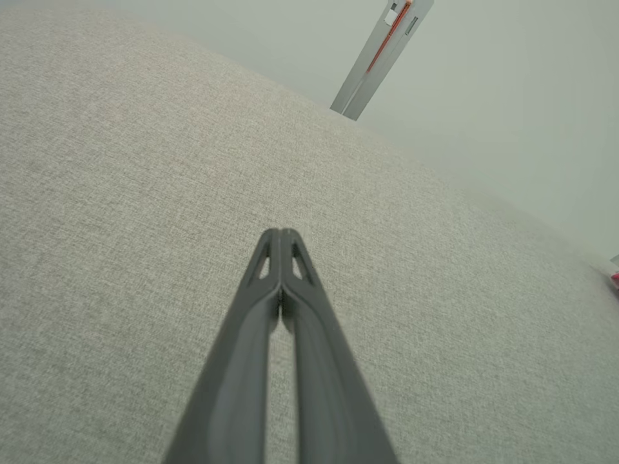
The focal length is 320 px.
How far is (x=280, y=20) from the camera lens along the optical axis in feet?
2.107

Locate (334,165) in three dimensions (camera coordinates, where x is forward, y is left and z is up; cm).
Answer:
(30.8, -2.4, 6.5)

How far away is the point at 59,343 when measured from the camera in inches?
4.86

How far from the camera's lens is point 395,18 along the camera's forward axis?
63.9 centimetres

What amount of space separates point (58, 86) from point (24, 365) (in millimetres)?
207

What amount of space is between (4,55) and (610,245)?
1397mm

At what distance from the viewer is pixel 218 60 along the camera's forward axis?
369 mm

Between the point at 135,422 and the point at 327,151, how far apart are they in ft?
0.897

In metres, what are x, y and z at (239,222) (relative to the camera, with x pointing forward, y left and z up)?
(0.206, 0.047, 0.007)

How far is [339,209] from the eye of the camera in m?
0.265

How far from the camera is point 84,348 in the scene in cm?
12.7

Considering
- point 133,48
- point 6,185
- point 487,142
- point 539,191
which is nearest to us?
point 6,185

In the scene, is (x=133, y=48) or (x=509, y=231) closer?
(x=133, y=48)

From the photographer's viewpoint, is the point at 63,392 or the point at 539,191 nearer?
the point at 63,392

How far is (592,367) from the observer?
0.962ft

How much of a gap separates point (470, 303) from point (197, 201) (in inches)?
8.81

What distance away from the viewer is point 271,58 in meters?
0.692

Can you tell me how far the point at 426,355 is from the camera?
212mm

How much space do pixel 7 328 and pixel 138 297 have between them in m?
0.055

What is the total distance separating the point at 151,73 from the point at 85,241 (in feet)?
0.670

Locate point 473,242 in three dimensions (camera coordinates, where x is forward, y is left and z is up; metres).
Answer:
(0.333, -0.163, -0.010)

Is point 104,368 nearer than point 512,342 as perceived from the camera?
Yes

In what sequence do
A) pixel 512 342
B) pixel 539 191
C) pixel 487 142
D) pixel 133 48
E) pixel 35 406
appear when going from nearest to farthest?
pixel 35 406 → pixel 512 342 → pixel 133 48 → pixel 487 142 → pixel 539 191
